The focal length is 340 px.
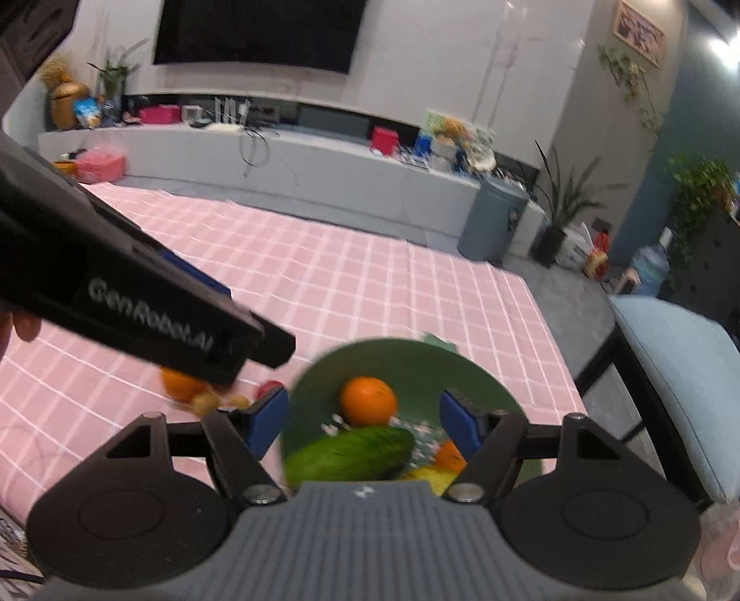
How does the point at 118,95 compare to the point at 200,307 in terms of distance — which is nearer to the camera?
the point at 200,307

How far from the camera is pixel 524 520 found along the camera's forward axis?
0.154 ft

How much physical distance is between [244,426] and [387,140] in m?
1.75

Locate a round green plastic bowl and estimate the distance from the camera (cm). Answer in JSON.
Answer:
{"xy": [415, 365], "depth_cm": 29.8}

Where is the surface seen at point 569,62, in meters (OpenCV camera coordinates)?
(1.126, -1.371, 1.285)

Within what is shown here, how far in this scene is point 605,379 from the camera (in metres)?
1.10

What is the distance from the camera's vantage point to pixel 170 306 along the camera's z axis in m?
0.07

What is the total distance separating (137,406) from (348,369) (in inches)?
7.77

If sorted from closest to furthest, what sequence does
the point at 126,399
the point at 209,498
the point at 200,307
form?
the point at 209,498
the point at 200,307
the point at 126,399

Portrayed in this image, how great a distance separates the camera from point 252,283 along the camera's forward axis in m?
0.43

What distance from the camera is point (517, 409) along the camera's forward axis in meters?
0.26

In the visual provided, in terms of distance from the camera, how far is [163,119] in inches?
59.65

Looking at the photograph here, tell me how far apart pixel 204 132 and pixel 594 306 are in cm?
225.7

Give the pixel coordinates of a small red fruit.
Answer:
(269,386)

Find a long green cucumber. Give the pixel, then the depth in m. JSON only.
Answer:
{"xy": [351, 455], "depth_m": 0.195}

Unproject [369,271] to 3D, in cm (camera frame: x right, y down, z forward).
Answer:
(0.6, -5.8, 51.9)

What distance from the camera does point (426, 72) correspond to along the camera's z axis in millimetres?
1454

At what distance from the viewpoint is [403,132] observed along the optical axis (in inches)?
66.30

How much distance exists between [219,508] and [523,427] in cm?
7.7
